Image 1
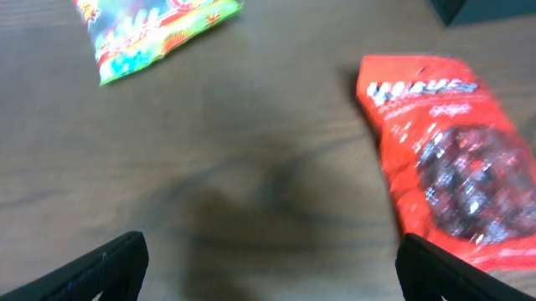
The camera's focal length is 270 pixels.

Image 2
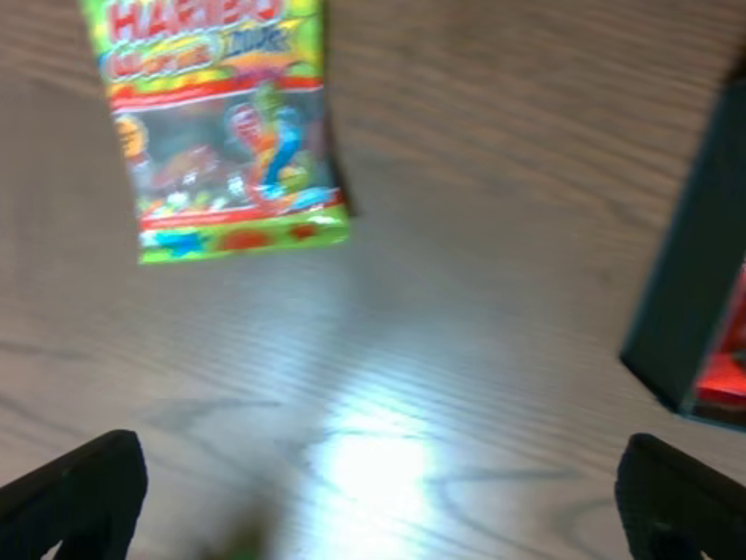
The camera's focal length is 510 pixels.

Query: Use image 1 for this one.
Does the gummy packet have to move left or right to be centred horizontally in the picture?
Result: left
